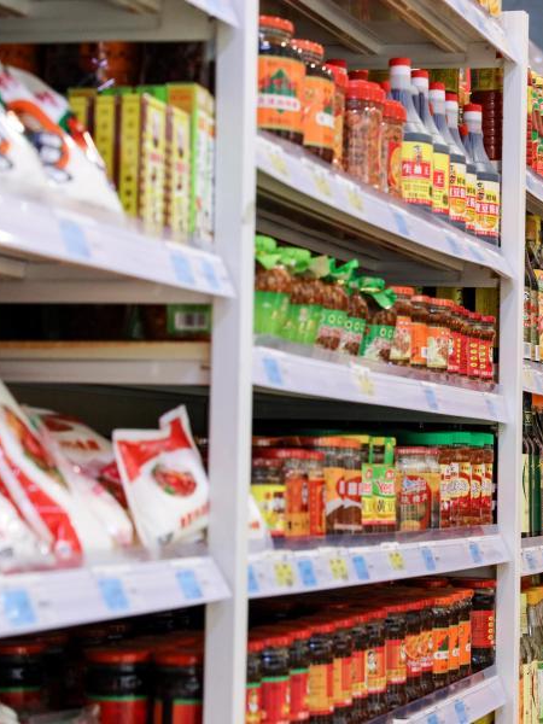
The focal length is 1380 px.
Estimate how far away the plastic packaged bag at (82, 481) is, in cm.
176.5
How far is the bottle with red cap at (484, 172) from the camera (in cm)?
299.6
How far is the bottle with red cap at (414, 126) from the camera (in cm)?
263.3
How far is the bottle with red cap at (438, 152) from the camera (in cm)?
272.9
